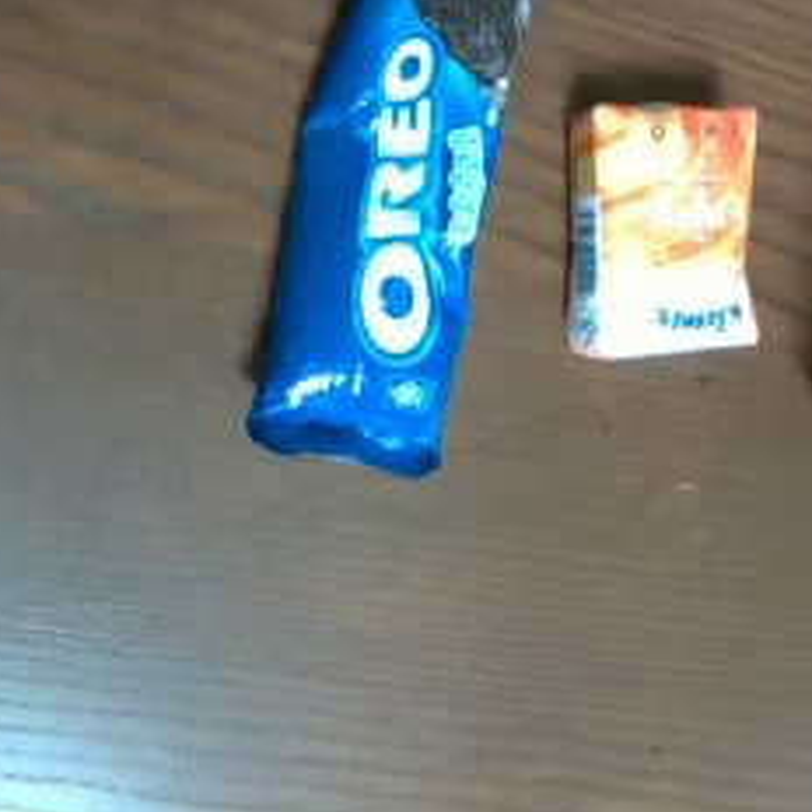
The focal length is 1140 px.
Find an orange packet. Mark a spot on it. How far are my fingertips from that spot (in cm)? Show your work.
Where the fingertips would meet: at (306, 745), depth: about 9.5 cm
Orange packet: at (663, 159), depth: about 33.1 cm
Forward = object depth - fingertip depth = 33.1 - 9.5 = 23.6 cm
Right of the fingertips: about 10.1 cm
Down from the fingertips: about -8.7 cm
Distance = sqrt(forward^2 + right^2 + down^2) = sqrt(23.6^2 + 10.1^2 + (-8.7)^2) = 27.1 cm
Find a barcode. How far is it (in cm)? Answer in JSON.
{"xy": [582, 204], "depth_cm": 33.8}
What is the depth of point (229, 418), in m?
0.33
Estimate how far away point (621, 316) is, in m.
0.34
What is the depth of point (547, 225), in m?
0.35
